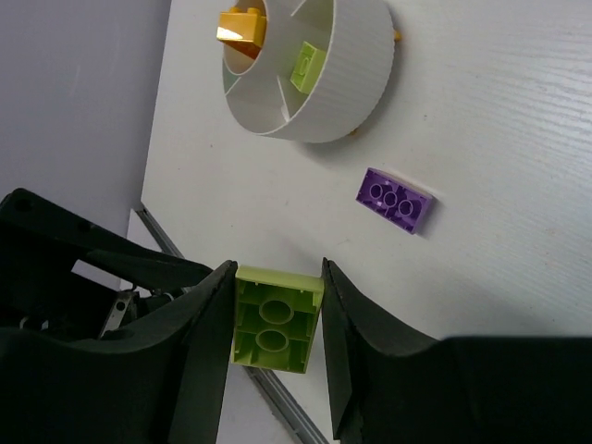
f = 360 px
Q1. Which object has less sideways clearance from the picture's left border, the long purple lego at x=395, y=200 or the lime green lego at x=275, y=319?
A1. the lime green lego

Q2. With pixel x growing to the right, is the x of the long purple lego at x=395, y=200 minus the x of the yellow lego at x=242, y=26 positive or negative?
A2. positive

